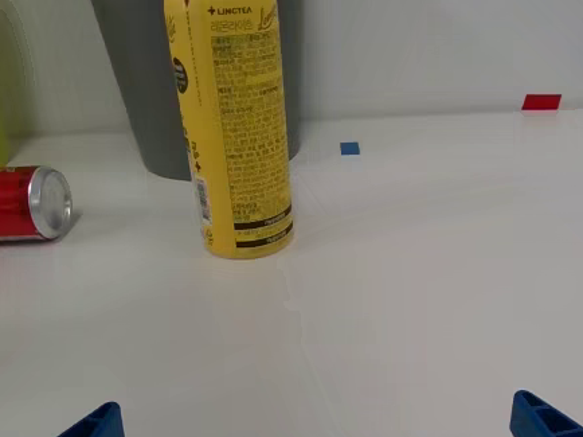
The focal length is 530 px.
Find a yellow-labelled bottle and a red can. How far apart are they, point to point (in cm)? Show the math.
Yellow-labelled bottle: at (238, 85), depth ≈ 28.7 cm
Red can: at (31, 205), depth ≈ 35.2 cm
Difference across the image ≈ 16.0 cm
Depth difference = 35.2 - 28.7 = 6.5 cm
Total distance = √(difference across the image² + depth difference²) = √(16.0² + 6.5²) = 17.3 cm
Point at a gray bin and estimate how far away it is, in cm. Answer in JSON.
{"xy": [132, 16], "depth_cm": 40.1}
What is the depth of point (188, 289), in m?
0.323
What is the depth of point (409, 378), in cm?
25.1
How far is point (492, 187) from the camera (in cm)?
43.8
